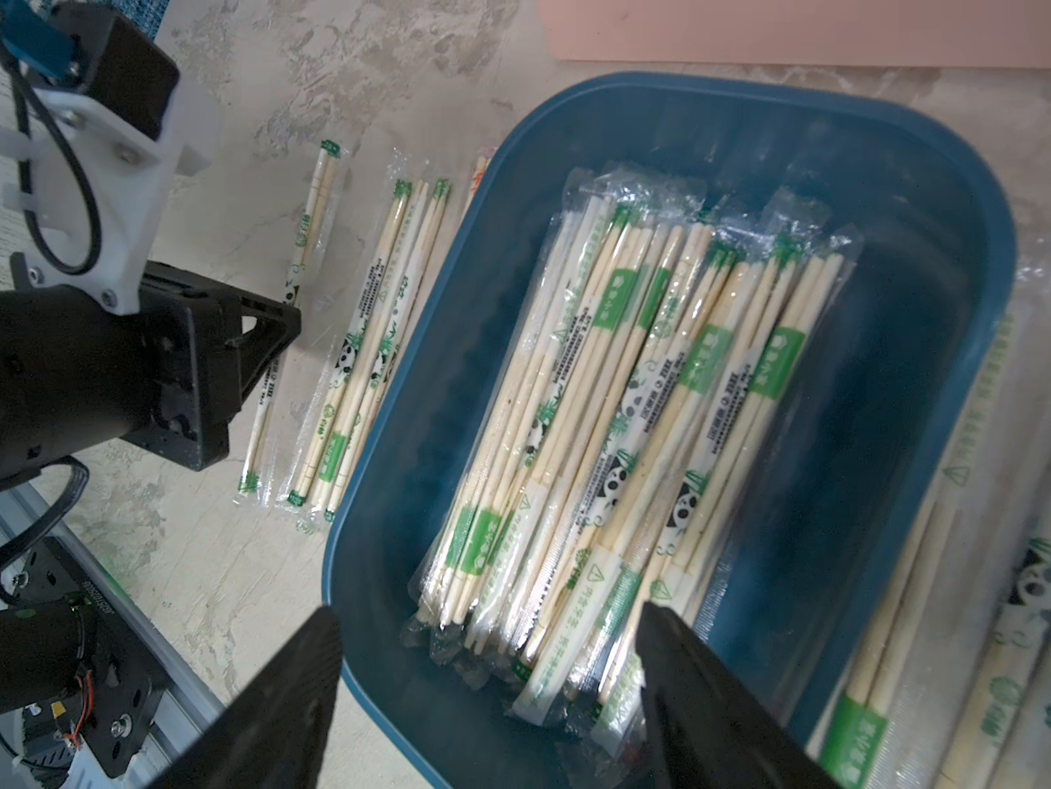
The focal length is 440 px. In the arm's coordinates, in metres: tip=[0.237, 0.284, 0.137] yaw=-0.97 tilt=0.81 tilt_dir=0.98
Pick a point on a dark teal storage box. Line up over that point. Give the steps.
Dark teal storage box: pixel (887, 368)
Where the gripper would land: (582, 586)
Offset right in the picture ≈ 0.114 m
Offset up in the picture ≈ 0.074 m
Picture right, in the arm's axes = (cos(yaw), sin(yaw)) = (cos(-0.97), sin(-0.97)) = (0.565, -0.825)
Picture up, in the arm's axes = (-sin(yaw), cos(yaw)) = (0.825, 0.565)
Move = offset right · picture right + offset up · picture up = 0.114 · (0.565, -0.825) + 0.074 · (0.825, 0.565) = (0.125, -0.052) m
Target = tip + move = (0.237, 0.284) + (0.125, -0.052) = (0.362, 0.232) m
Length of the move = √(0.125² + (-0.052)²) = 0.135 m
Lined up before moving (within 0.02 m)? 0.135 ≥ 0.02, so no
